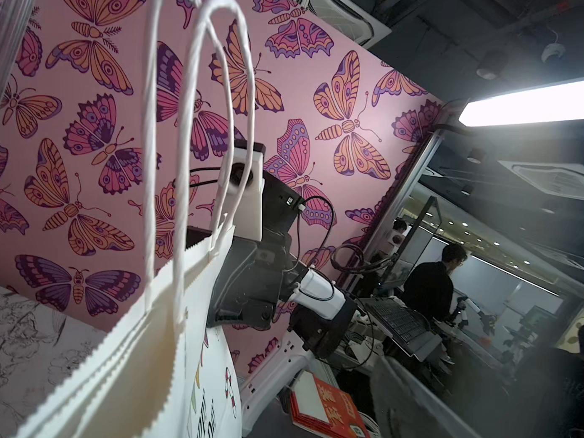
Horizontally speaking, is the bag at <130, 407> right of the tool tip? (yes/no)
no

